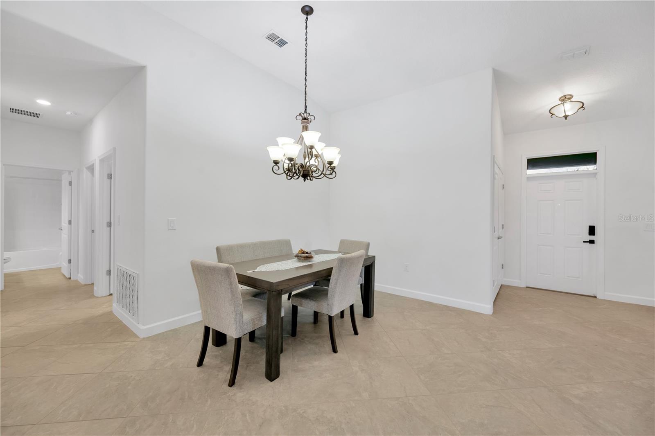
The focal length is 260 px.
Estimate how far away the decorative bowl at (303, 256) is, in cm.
267.8
